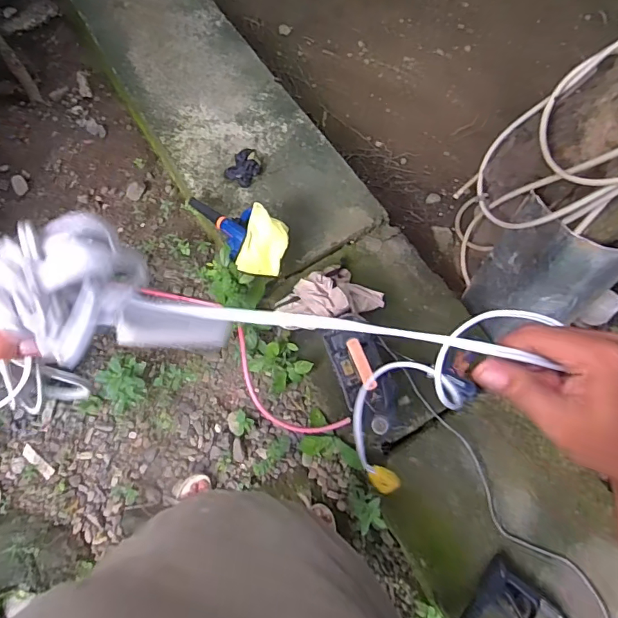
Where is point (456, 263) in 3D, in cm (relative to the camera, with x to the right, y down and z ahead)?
(53.9, -18.1, 173.6)

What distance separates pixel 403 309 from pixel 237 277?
0.589 meters

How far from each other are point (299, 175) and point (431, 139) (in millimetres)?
699

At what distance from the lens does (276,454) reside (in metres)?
1.510

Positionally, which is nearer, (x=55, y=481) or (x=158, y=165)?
(x=55, y=481)

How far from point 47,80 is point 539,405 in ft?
7.998

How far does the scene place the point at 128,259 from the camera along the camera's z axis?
0.942 feet

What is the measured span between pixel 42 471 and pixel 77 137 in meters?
1.312

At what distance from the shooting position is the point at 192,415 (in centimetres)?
152.0

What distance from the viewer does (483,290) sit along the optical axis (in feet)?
5.229

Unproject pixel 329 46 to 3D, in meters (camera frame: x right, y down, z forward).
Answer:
(0.108, -1.358, 2.206)

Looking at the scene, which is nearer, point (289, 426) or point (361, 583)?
point (361, 583)

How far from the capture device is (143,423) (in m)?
1.492

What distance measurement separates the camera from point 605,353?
0.332m

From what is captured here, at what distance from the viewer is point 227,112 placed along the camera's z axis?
70.52 inches

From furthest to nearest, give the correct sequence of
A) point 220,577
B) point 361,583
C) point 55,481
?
point 55,481, point 361,583, point 220,577

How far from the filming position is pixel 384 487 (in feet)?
2.494

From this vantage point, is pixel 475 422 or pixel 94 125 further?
pixel 94 125

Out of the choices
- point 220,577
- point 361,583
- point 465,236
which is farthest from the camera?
point 465,236

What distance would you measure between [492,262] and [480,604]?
969 millimetres

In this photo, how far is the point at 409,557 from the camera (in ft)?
4.864

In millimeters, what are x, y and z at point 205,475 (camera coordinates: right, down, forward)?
(-322, 496, 1450)

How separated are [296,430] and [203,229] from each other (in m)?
0.795
